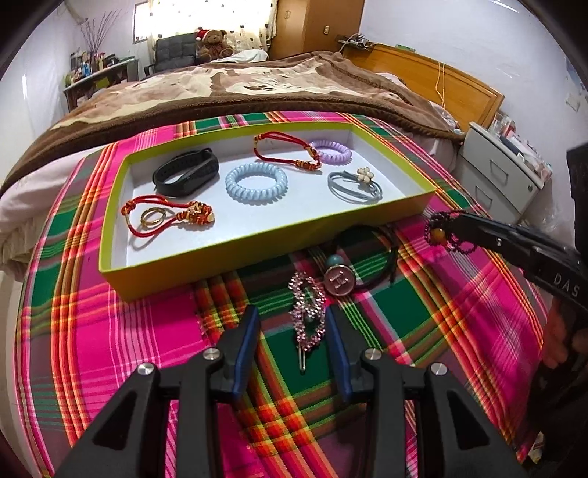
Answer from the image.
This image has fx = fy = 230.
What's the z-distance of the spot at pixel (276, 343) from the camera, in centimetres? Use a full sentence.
Along the camera's viewing axis, the spot at pixel (276, 343) is 11.8 centimetres out.

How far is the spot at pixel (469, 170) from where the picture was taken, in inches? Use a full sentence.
Looking through the camera, the spot at pixel (469, 170) is about 27.0 inches away.

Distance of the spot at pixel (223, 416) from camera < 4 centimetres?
No.

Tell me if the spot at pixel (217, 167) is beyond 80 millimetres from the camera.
Yes.

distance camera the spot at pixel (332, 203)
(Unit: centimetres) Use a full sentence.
The spot at pixel (332, 203) is at a depth of 19.3 centimetres.

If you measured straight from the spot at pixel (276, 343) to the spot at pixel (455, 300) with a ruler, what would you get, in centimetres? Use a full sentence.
The spot at pixel (276, 343) and the spot at pixel (455, 300) are 14.7 centimetres apart.

